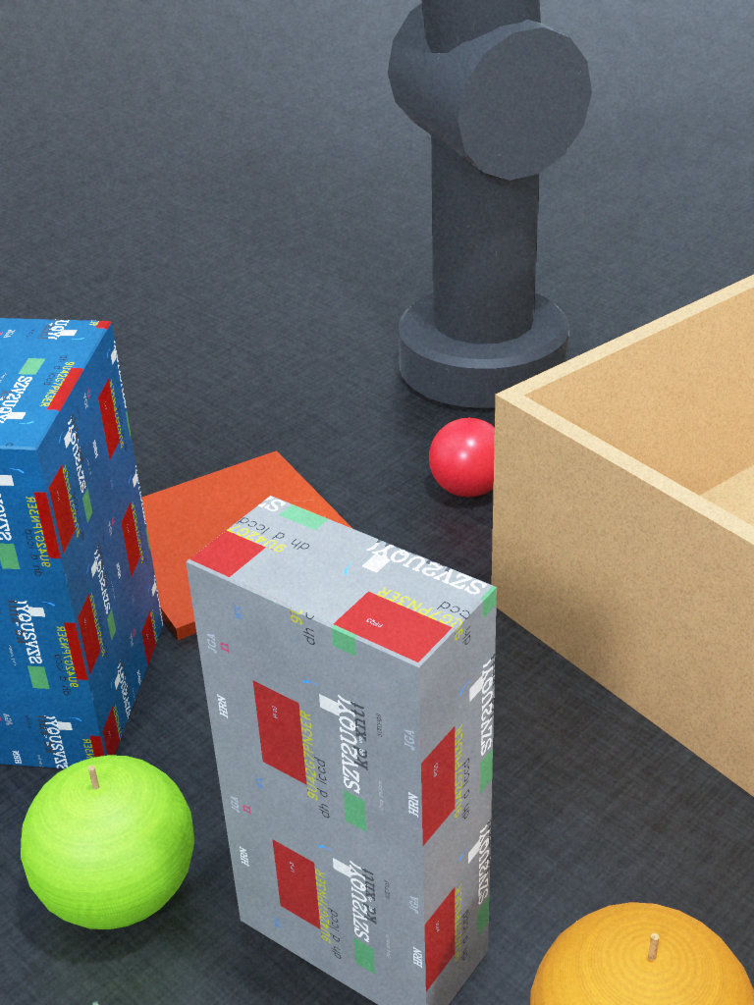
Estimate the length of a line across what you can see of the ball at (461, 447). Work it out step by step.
True span ≈ 4.1 cm
Opposite edges: (460, 495), (462, 418)
Span in the image = √((462 - 460)² + (495 - 418)²) = 77 px
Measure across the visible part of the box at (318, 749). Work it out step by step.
True span ≈ 9.5 cm
Opposite edges: (214, 747), (492, 754)
Span in the image = √((492 - 214)² + (754 - 747)²) = 278 px
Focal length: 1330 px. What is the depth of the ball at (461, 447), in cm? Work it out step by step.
Distance = focal length · true span / span in the image = 1330 · 4.1 / 77 = 70.8 cm
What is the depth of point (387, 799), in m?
0.404
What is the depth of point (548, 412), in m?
0.567
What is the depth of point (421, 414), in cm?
79.4
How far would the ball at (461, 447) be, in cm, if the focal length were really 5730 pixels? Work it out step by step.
Distance = focal length · true span / span in the image = 5730 · 4.1 / 77 = 305.1 cm
